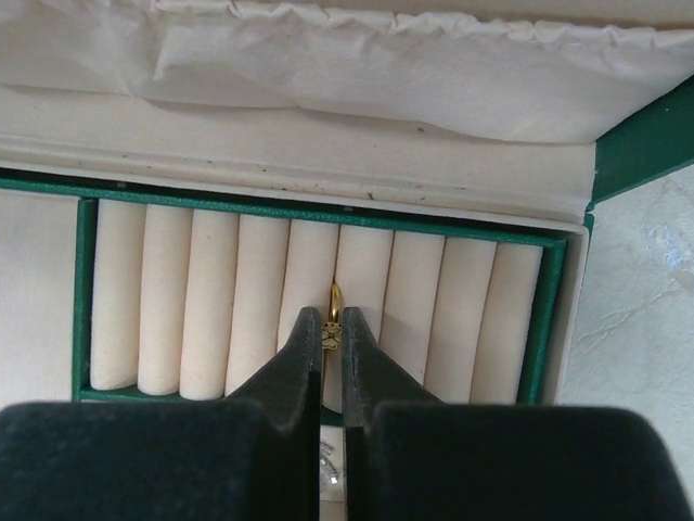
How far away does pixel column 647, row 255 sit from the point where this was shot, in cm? About 20.3 cm
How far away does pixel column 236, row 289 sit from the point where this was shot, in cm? About 14.9 cm
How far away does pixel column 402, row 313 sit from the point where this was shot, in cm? About 15.0 cm
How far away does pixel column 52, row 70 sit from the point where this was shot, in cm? About 11.8 cm
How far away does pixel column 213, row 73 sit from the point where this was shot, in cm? About 10.9 cm
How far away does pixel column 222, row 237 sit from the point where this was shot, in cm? About 14.6 cm
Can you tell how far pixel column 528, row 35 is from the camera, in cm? About 8.9 cm
